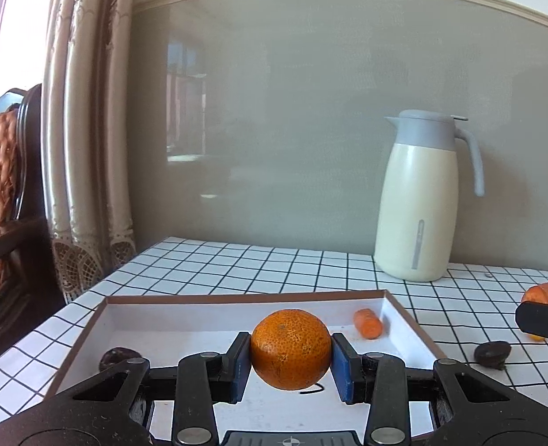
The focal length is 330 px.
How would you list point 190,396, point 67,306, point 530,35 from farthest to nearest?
point 530,35
point 67,306
point 190,396

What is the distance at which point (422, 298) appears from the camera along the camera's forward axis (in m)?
0.442

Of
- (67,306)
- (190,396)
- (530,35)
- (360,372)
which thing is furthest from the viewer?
(530,35)

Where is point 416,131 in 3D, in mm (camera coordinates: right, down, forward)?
(213, -144, 458)

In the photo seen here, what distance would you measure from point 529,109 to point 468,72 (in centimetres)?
15.1

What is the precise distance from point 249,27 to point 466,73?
1.427 ft

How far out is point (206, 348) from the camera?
1.063 ft

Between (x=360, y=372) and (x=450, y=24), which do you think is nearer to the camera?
(x=360, y=372)

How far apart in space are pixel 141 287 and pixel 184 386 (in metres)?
0.426

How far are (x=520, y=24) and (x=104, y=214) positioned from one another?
97.2cm

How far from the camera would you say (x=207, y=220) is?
69.4 cm

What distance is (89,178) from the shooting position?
0.602m

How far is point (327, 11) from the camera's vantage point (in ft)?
1.795

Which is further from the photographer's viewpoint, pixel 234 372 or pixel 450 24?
pixel 450 24

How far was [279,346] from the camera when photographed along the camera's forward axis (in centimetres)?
12.6

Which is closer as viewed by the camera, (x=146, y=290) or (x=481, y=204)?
(x=146, y=290)

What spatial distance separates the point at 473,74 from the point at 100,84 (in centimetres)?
74.1

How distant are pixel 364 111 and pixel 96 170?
0.547 m

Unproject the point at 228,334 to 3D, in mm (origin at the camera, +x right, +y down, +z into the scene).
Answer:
(-51, 123, 351)

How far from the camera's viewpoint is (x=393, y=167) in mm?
494

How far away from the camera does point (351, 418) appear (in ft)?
0.763

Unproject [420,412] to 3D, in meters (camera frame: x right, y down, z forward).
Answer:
(0.121, 0.154, 0.221)

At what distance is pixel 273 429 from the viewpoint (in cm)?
22.3
